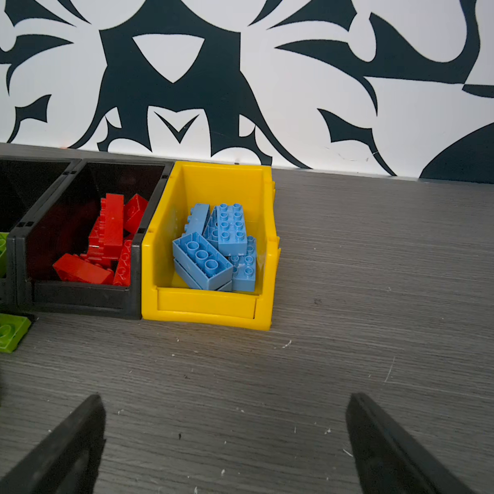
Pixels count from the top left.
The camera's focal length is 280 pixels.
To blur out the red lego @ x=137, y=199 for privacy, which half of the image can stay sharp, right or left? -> Right
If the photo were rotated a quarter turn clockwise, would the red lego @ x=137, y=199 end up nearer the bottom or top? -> Top
